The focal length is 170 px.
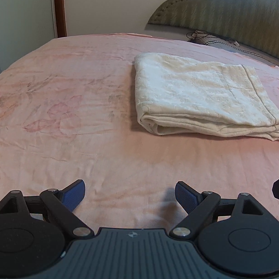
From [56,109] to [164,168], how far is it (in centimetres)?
17.8

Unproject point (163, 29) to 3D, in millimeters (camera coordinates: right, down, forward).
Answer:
(223, -992, 1301)

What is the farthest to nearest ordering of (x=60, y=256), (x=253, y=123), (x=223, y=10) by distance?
(x=223, y=10) → (x=253, y=123) → (x=60, y=256)

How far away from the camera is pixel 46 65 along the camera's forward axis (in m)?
0.34

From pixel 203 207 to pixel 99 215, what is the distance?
9.8 cm

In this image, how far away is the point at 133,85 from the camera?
0.29 meters

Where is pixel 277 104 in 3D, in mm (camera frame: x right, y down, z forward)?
(382, -99, 349)

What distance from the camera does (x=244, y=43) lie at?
1165 mm

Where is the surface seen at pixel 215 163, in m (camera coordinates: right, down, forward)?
(0.092, 0.029, 0.188)

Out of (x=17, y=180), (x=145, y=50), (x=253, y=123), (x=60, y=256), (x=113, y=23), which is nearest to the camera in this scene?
(x=60, y=256)

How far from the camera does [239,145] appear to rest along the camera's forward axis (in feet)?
0.70

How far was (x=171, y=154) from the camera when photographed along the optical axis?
19.4 cm

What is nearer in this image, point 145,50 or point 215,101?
point 215,101

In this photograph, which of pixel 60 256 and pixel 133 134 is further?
pixel 133 134

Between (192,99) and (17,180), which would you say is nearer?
(17,180)

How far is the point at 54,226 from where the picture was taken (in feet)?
0.19

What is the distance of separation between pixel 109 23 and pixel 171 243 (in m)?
1.72

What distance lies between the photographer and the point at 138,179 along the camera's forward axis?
170 millimetres

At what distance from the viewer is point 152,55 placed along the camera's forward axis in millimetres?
327

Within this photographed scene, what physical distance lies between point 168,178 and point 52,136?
5.93 inches

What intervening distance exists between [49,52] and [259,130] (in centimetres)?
56.7

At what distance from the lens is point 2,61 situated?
0.64m

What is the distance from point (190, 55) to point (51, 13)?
1366 mm
